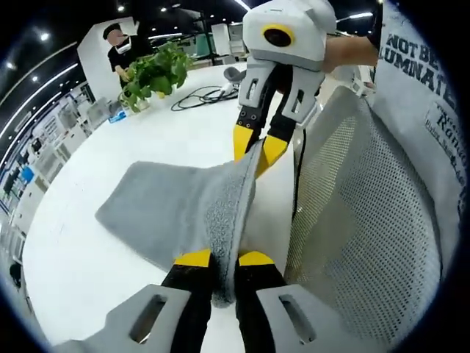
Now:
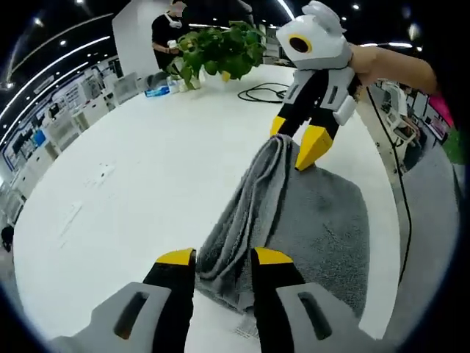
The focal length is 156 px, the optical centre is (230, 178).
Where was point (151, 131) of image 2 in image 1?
[110, 152]
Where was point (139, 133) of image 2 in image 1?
[103, 155]
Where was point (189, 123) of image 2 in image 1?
[132, 141]
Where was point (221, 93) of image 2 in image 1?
[161, 109]
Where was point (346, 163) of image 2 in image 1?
hidden
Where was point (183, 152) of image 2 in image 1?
[124, 163]
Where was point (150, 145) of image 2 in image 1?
[108, 163]
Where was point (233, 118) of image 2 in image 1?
[160, 130]
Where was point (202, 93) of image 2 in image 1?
[148, 112]
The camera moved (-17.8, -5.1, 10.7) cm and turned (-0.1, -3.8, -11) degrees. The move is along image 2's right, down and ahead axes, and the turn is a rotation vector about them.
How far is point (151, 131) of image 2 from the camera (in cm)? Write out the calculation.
Match in image 1: (110, 152)
Lens distortion: too large to triangulate
Estimated depth: about 36.9 cm
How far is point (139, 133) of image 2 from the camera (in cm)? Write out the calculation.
Match in image 1: (103, 155)
Lens distortion: too large to triangulate
Estimated depth: about 37.2 cm
